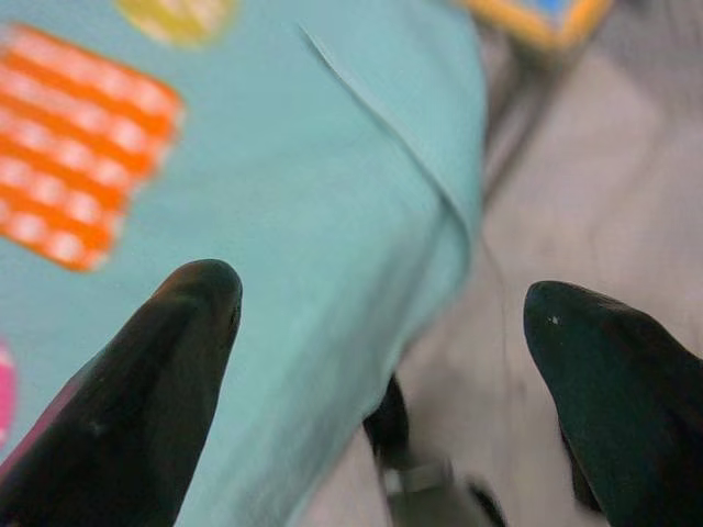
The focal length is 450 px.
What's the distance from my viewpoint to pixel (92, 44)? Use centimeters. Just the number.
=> 27.6
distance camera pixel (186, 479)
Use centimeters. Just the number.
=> 7.7
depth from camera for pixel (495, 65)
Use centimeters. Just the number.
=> 27.0
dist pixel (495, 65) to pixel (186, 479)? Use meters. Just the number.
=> 0.272
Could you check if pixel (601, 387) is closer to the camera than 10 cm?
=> Yes
